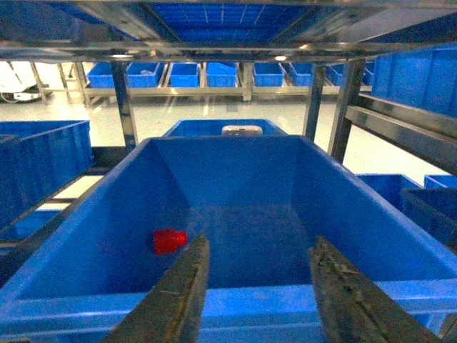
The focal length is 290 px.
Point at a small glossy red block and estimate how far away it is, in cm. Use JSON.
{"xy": [169, 241], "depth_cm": 51.4}
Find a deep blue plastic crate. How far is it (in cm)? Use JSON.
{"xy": [235, 304], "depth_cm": 18.5}
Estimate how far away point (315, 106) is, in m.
1.003
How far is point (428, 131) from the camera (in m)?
0.644
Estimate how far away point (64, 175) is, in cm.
85.7
